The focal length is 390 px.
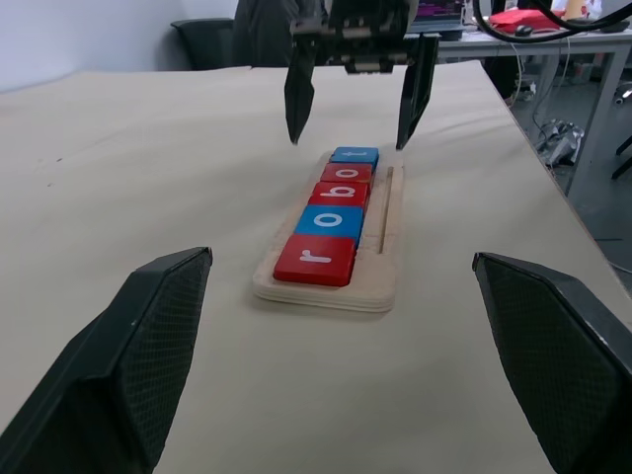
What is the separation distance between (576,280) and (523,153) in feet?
0.79

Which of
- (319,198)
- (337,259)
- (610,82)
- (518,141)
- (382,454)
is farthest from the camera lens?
(610,82)

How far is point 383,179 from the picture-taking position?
0.762 ft

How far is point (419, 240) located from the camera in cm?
18.9

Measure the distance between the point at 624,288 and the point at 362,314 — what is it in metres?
0.10

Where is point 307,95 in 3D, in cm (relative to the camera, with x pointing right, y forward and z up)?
(-0.5, 26.9, 10.2)

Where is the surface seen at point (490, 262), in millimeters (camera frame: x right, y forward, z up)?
(43, 94, -5)

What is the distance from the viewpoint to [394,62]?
0.24m

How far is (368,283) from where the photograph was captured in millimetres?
152

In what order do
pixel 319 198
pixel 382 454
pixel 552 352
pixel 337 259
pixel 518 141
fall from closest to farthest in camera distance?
pixel 552 352 < pixel 382 454 < pixel 337 259 < pixel 319 198 < pixel 518 141

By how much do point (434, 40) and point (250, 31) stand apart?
797 mm

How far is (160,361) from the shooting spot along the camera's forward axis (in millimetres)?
68

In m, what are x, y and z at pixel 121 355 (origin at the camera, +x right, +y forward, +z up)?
(-0.029, 0.057, -0.017)

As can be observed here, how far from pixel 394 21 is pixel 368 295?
0.17 metres

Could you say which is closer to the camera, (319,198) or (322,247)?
(322,247)

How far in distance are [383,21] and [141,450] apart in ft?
0.78

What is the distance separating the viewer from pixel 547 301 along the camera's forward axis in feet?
0.23

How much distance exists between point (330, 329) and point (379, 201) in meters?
0.09

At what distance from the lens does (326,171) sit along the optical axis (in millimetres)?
237

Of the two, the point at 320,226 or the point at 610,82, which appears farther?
the point at 610,82

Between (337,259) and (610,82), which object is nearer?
(337,259)

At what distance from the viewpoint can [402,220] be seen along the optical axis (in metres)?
0.21

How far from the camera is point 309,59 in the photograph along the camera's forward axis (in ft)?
0.83
